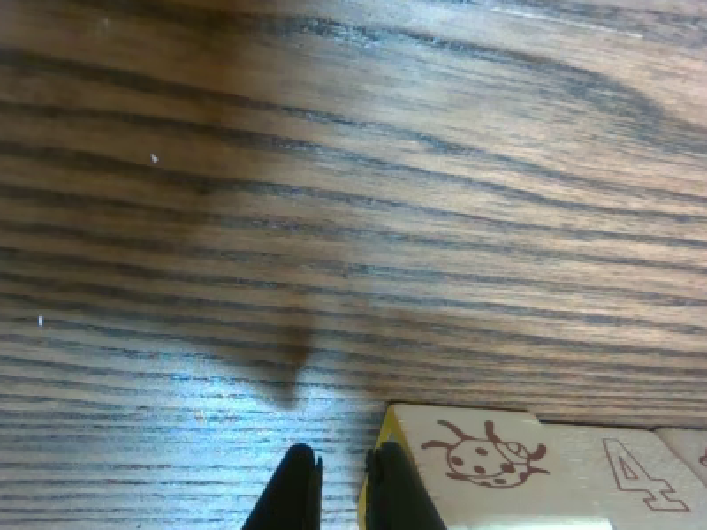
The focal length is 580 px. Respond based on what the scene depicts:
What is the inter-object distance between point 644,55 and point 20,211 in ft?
0.313

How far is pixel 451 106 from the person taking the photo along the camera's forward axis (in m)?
0.086

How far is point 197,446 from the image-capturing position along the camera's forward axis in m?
0.105

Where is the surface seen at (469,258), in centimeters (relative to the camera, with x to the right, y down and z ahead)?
(1.9, -0.1, 9.8)

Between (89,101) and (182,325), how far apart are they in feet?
0.122

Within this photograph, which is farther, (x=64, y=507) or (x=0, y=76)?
(x=64, y=507)

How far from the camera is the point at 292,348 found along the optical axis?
100 millimetres

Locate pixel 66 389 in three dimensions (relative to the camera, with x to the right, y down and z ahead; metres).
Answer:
(-0.049, 0.021, 0.095)

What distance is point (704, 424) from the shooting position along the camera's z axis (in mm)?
127

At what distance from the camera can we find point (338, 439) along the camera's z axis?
110mm

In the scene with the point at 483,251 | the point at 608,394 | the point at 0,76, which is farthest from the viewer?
the point at 608,394

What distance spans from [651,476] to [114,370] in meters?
0.099

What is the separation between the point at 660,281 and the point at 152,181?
0.298 ft

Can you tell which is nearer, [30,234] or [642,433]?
[30,234]

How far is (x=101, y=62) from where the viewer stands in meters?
0.075

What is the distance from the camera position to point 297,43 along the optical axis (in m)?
0.078

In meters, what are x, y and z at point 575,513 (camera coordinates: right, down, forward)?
(0.035, 0.039, 0.091)

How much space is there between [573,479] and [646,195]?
0.165ft

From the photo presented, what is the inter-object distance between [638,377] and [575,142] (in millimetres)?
54

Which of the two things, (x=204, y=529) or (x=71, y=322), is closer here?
(x=71, y=322)

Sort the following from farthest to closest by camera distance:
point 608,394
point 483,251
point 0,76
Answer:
1. point 608,394
2. point 483,251
3. point 0,76

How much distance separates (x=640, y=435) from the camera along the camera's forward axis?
121mm

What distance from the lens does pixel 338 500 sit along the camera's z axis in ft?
0.385
